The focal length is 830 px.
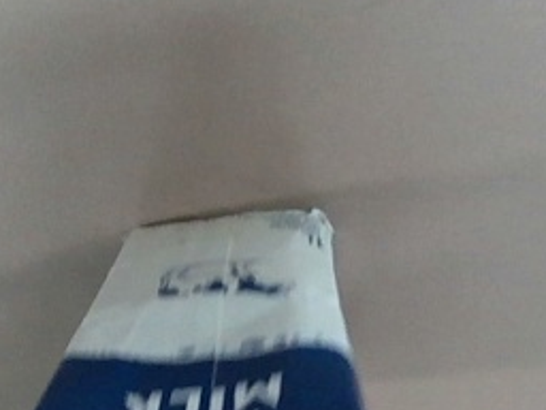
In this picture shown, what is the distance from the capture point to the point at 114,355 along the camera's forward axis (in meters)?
0.196

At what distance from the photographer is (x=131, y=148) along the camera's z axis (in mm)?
288

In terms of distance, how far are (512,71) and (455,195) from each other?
1.79 inches

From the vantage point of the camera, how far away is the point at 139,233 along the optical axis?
287 millimetres

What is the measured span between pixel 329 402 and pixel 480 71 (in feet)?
0.488

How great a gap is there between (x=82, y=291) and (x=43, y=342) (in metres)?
0.028

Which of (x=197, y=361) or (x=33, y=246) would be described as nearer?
(x=197, y=361)

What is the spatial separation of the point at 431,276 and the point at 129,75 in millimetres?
129

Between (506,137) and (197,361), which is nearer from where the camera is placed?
(197,361)

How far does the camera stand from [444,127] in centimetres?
28.4

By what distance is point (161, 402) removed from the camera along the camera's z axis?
0.173 m

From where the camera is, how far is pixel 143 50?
0.277 meters

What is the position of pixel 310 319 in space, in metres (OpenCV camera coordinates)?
(0.009, 0.029, 0.207)

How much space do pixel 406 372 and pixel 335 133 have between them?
99 mm

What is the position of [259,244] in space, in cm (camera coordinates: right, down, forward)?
(-0.4, 1.3, 25.9)

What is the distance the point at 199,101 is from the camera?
28.2cm

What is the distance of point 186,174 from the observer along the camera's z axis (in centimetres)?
29.1

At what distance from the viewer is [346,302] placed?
30.7 centimetres

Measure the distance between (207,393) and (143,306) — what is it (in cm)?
5.4

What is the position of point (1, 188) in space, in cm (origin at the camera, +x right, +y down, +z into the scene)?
(-9.7, -0.5, 29.4)
